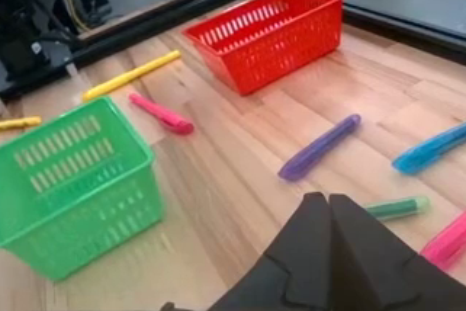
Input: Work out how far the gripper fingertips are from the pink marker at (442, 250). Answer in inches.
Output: Approx. 6.9 in
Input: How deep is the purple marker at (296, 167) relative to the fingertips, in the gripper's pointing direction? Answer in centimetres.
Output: Approx. 22.9 cm
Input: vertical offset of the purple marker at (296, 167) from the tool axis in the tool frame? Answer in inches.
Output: 3.6 in down
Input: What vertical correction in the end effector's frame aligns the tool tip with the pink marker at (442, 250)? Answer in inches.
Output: 3.7 in down
